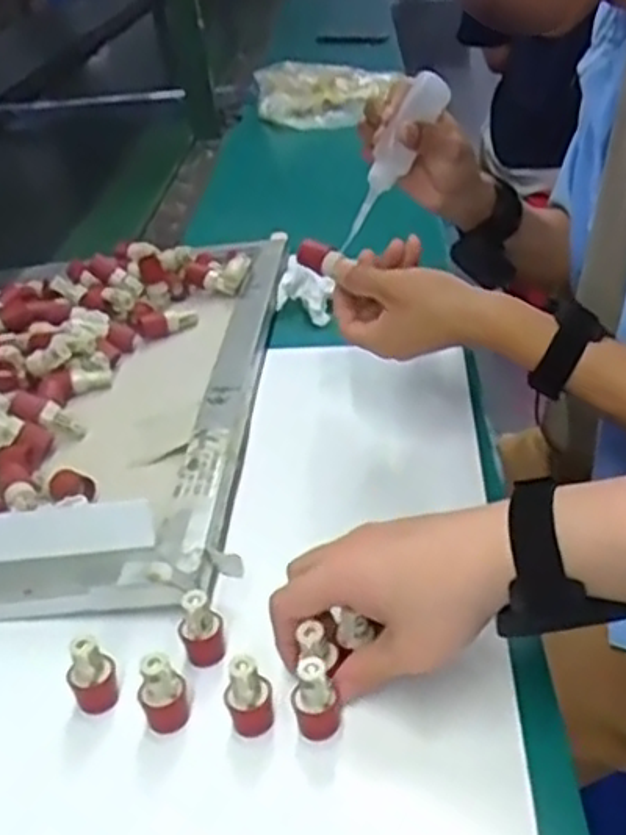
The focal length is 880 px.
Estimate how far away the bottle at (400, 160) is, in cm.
66.7
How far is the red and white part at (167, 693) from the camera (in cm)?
44.3
